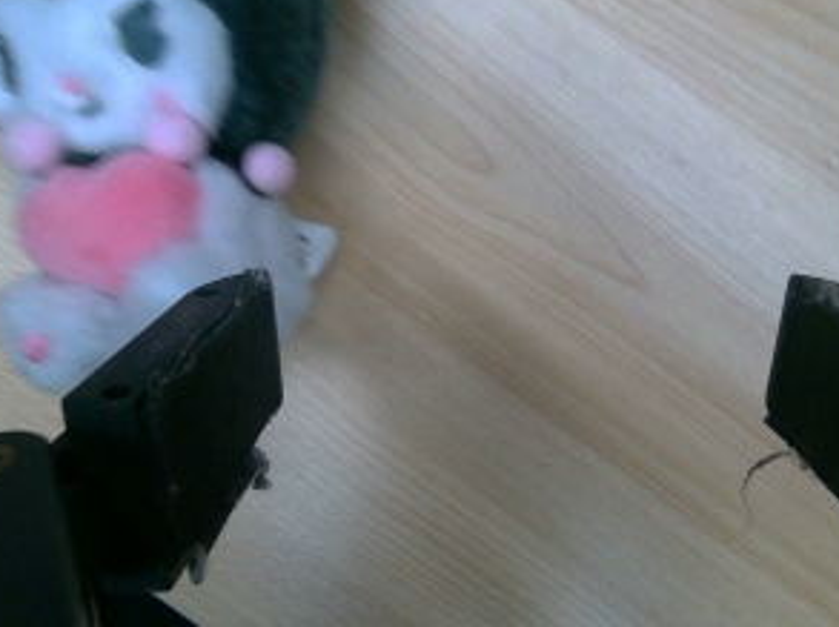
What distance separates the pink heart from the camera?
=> 10.7 cm
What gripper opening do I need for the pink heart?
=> 2.9 cm
